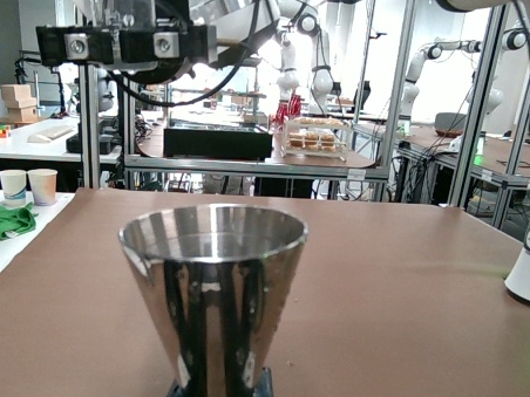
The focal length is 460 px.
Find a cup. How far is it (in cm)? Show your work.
Location: (41, 178)
Edges: (42, 169), (42, 205)
Size in the image = 205 − 169 = 36 px
Real size ≈ 9.7 cm
Depth = focal length × real size ÷ size in the image = 460 × 9.7 ÷ 36 = 123.9 cm
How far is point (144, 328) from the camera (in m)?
0.665
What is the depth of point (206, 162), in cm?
195.4
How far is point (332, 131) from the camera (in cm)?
222.1
